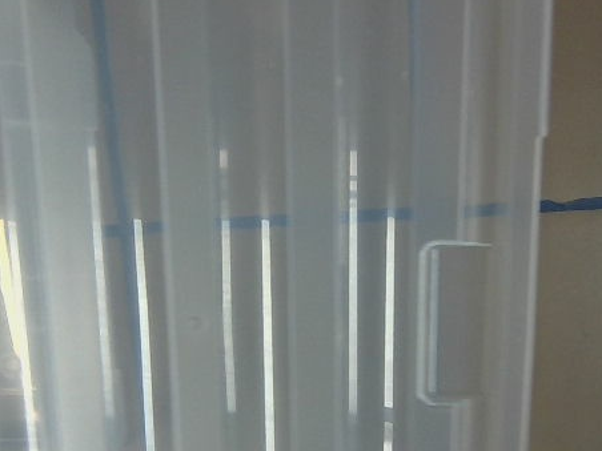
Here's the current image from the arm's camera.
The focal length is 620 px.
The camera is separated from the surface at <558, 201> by 488 millimeters.
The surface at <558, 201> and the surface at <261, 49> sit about 262 millimeters from each other.
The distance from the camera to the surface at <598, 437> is 510 millimeters.
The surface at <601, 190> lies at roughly 487 millimeters from the camera.
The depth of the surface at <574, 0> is 471 millimeters.
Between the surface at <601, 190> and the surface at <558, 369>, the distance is 152 millimeters.
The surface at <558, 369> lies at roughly 504 millimeters from the camera.
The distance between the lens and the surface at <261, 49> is 480 millimeters.
